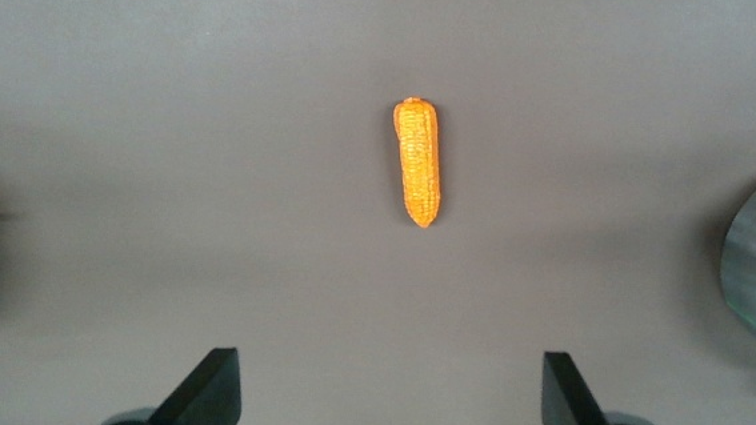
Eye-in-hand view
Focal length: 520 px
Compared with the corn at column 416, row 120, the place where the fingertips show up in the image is lower.
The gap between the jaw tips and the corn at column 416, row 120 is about 36 centimetres.
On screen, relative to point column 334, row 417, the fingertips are higher.
